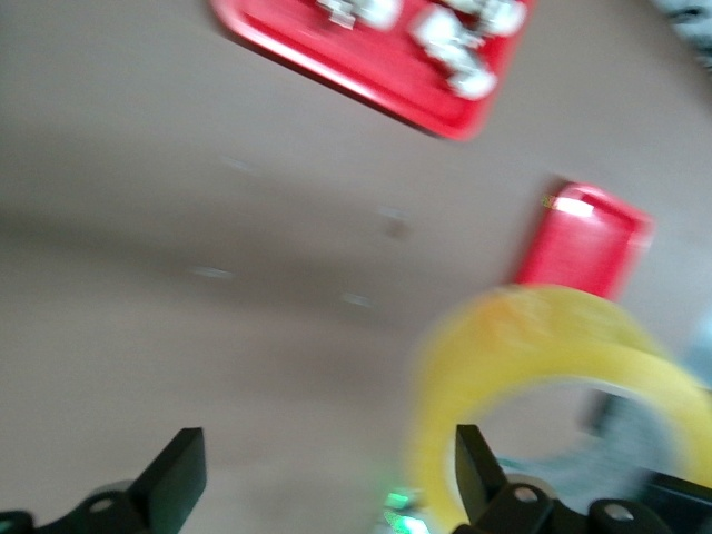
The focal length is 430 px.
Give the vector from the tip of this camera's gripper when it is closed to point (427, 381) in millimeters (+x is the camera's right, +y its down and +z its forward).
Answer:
(54, 8, 112)

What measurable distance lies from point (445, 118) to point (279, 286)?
1.009ft

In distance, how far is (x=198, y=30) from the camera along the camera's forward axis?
40.5 cm

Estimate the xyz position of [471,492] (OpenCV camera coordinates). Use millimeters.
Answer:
(34, 66, 129)

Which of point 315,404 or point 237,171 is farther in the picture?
point 315,404

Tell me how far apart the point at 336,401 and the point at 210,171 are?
0.40m

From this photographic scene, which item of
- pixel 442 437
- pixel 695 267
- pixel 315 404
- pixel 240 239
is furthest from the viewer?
pixel 695 267

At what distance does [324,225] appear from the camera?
1.803 feet

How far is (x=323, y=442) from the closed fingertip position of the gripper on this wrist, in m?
0.58

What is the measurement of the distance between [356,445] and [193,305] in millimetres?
398

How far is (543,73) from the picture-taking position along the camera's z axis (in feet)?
2.01

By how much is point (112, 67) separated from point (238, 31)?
0.12m

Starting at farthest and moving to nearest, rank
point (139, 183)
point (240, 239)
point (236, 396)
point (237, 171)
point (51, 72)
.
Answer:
1. point (236, 396)
2. point (240, 239)
3. point (237, 171)
4. point (139, 183)
5. point (51, 72)

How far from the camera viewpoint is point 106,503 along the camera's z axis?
104 mm

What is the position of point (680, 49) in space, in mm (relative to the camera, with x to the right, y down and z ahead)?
(537, -372, 717)

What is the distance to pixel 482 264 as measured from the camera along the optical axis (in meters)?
0.71

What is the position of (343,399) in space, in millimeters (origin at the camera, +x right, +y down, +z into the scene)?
(-26, 204, 686)

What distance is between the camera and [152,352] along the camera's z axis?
0.51 m

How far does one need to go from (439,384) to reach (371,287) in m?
0.37

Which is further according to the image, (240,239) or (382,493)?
(382,493)

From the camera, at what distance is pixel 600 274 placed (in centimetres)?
86.3

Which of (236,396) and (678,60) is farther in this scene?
(678,60)

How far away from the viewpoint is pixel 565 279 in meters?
0.82

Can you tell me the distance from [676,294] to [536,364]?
1.07 metres

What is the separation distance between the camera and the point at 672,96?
0.76 m

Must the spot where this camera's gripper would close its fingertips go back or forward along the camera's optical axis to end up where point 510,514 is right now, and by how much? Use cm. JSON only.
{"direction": "back", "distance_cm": 6.7}

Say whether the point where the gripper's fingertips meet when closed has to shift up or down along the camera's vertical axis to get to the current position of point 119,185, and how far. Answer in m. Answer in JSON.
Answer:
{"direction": "up", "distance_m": 0.149}
